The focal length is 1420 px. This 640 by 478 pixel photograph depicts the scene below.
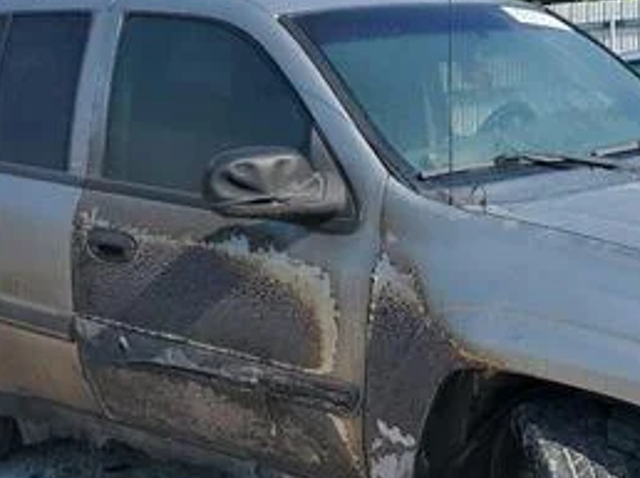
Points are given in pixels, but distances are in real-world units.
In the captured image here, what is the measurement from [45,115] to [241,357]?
51.5 inches

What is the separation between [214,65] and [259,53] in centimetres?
21

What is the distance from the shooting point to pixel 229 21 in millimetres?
4362

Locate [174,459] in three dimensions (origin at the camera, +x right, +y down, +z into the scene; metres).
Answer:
(-0.47, 0.72, 4.63)

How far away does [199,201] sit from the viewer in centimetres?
423

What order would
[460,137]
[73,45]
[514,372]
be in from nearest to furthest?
[514,372] → [460,137] → [73,45]

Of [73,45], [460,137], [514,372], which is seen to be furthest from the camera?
[73,45]

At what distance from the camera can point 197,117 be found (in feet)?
14.4

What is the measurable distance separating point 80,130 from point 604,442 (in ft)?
7.17

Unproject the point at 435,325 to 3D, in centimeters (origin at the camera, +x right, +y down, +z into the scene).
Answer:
(29, 22, 356)

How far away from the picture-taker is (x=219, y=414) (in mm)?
4246

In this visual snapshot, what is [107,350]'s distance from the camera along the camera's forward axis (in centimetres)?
456

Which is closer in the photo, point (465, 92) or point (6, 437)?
point (465, 92)

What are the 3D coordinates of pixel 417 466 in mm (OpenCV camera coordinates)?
(255, 597, 3681)

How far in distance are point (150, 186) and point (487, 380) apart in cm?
141

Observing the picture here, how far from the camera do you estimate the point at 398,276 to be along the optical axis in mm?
3678

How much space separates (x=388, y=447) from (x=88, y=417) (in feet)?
4.80

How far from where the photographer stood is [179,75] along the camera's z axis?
4.48m

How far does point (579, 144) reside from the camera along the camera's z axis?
4.19 meters

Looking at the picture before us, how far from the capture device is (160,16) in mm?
4604

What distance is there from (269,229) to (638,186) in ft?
3.38

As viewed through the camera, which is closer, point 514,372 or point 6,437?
point 514,372
